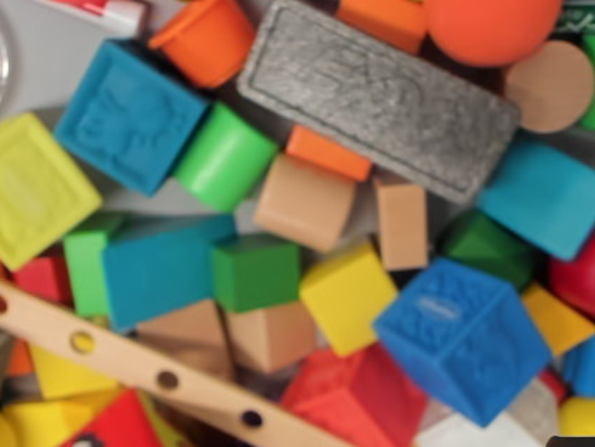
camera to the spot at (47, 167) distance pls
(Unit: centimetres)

35.5 centimetres, roughly.

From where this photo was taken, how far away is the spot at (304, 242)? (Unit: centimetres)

That's 39.0 centimetres.

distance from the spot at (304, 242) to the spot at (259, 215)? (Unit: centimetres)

About 2.9 centimetres, straight-line.

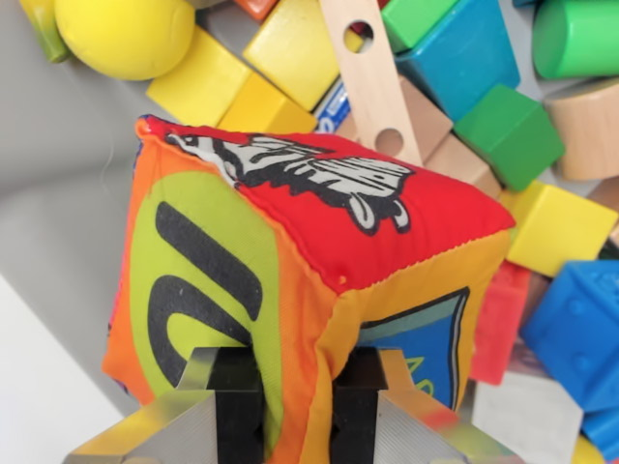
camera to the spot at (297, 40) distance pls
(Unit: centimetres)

24.9 centimetres, roughly.

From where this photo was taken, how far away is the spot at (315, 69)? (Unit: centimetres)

That's 25.5 centimetres.

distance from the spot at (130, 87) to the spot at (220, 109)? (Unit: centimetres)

About 5.4 centimetres, straight-line.

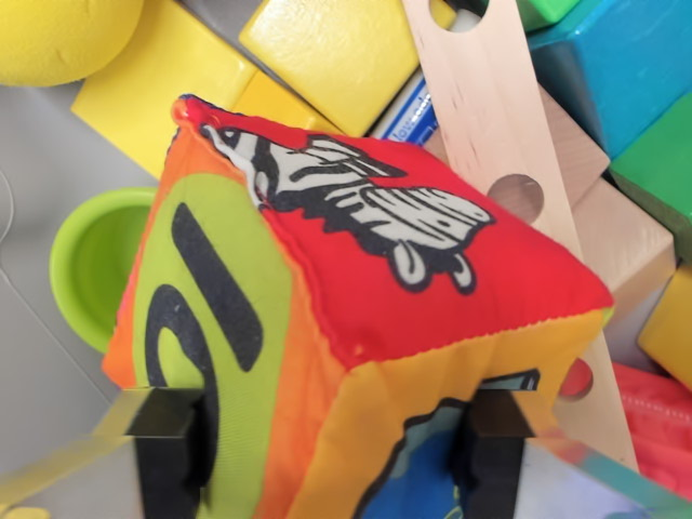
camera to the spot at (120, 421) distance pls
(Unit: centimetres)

9.1 centimetres, roughly.

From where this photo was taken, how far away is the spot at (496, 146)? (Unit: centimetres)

That's 13.8 centimetres.

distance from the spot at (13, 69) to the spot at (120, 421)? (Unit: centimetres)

About 9.3 centimetres, straight-line.

